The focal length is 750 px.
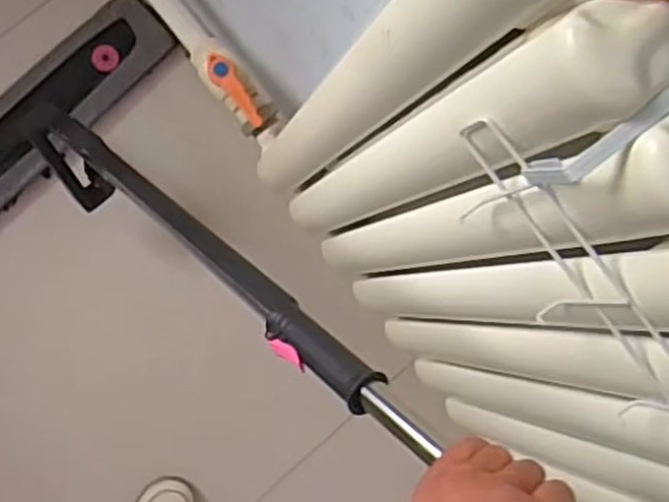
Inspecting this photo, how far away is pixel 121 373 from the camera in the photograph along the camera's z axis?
1.083 metres

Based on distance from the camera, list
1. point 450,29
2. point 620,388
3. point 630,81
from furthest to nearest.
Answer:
point 620,388
point 450,29
point 630,81

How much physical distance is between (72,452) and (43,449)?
45 mm

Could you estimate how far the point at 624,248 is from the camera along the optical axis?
1.534 feet

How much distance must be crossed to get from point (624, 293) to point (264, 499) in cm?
72.4

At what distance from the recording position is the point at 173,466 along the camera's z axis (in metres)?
1.071

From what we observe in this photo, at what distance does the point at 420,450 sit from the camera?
51.5 cm

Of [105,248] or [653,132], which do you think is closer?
[653,132]

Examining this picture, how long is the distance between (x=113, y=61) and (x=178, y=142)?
36.2 cm

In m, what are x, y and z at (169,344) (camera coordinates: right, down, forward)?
(-0.248, 0.140, 1.088)

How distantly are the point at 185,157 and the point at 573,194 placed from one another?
43.98 inches

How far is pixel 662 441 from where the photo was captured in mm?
588

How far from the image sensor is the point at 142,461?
1.072 meters

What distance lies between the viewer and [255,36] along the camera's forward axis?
93.2cm

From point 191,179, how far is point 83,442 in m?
0.605

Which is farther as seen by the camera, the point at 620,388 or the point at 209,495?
the point at 209,495

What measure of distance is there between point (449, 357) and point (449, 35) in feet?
1.864

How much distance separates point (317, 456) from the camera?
3.448 feet

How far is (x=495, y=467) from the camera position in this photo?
0.467 m

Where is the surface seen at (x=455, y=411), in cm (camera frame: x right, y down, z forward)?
(16.1, 22.1, 105.4)

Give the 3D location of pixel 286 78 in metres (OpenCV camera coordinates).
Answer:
(-0.063, -0.212, 0.940)

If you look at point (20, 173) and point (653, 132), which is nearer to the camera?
point (653, 132)

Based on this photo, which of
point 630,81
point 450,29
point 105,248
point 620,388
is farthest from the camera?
point 105,248
